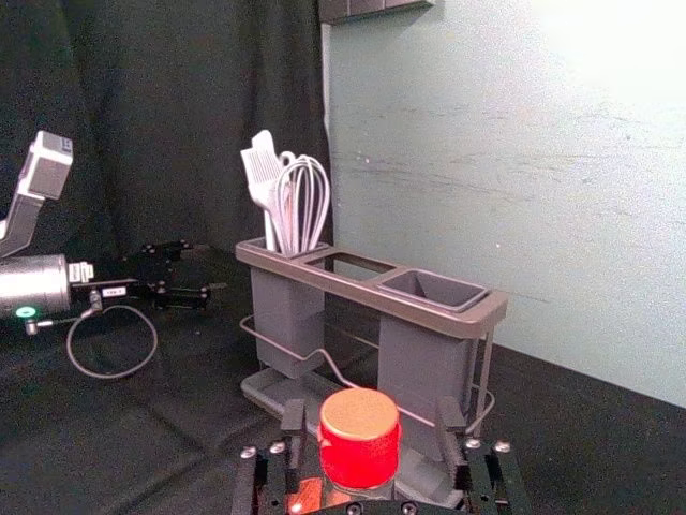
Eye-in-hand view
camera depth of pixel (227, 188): 92.1 centimetres
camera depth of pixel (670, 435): 37.7 centimetres
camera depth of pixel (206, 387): 44.4 centimetres
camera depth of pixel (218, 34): 81.8 centimetres
